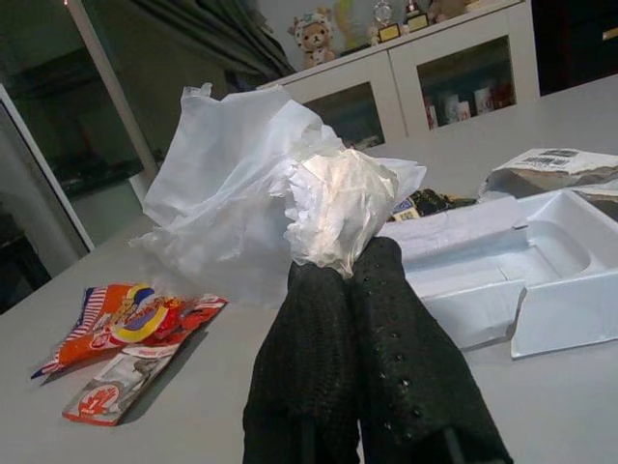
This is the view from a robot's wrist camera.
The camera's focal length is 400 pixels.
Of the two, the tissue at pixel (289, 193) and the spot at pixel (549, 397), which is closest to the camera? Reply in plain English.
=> Comparing the tissue at pixel (289, 193) and the spot at pixel (549, 397), the smaller distance from the camera belongs to the tissue at pixel (289, 193).
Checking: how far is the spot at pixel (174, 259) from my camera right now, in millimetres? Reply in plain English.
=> From the lens, the spot at pixel (174, 259) is about 124 millimeters away.
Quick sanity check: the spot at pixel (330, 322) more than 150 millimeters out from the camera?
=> No.
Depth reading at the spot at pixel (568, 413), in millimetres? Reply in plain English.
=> The spot at pixel (568, 413) has a depth from the camera of 156 millimeters.
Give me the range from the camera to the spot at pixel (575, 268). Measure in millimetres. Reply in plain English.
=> Seen from the camera, the spot at pixel (575, 268) lies at a depth of 221 millimeters.
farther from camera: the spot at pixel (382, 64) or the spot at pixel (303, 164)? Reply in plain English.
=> Looking at the spot at pixel (382, 64) and the spot at pixel (303, 164), the one further back is the spot at pixel (382, 64).
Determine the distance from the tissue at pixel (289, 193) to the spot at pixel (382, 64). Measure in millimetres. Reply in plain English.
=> The tissue at pixel (289, 193) and the spot at pixel (382, 64) are 1013 millimeters apart.
